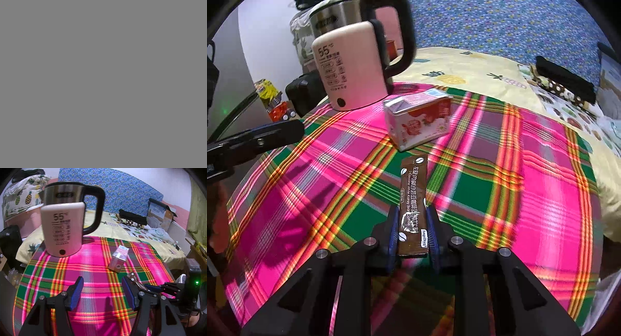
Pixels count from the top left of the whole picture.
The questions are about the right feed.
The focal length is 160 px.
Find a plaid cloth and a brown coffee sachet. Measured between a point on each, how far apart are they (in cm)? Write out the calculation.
Plaid cloth: at (543, 194), depth ≈ 13.0 cm
Brown coffee sachet: at (414, 181), depth ≈ 13.6 cm
Offset in the image plane ≈ 14.7 cm
Depth offset = 13.6 - 13.0 = 0.6 cm
Straight-line distance = √(offset in the image plane² + depth offset²) = √(14.7² + 0.6²) = 14.7 cm
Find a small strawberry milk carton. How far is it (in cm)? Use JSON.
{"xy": [419, 116], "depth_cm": 16.6}
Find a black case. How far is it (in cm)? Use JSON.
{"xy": [308, 90], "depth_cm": 64.4}
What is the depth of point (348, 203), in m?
0.153
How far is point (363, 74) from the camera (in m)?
0.232
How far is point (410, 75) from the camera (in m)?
0.581
